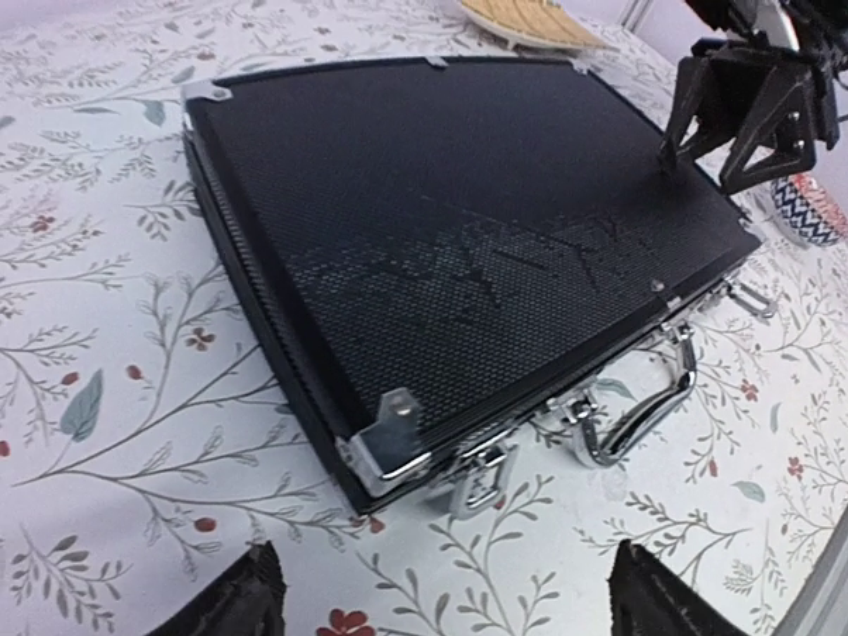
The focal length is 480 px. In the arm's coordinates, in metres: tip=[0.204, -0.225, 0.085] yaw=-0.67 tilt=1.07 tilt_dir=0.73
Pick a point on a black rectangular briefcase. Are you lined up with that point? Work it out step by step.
Black rectangular briefcase: pixel (448, 235)
Going straight down, the gripper lands at: (382, 591)
Gap right in the picture: about 0.004 m
Gap up in the picture: about 0.118 m
Picture right, in the arm's axes = (cos(yaw), sin(yaw)) = (cos(-0.67), sin(-0.67)) = (0.784, -0.621)
Picture up, in the arm's axes = (-sin(yaw), cos(yaw)) = (0.621, 0.784)
Move = gap right * picture right + gap up * picture up = 0.004 * (0.784, -0.621) + 0.118 * (0.621, 0.784) = (0.076, 0.090) m
New position = tip + move = (0.204, -0.225) + (0.076, 0.090) = (0.280, -0.135) m
Distance to move = sqrt(0.076^2 + 0.090^2) = 0.118 m
Lined up (within 0.02 m)? 0.118 >= 0.02, so no
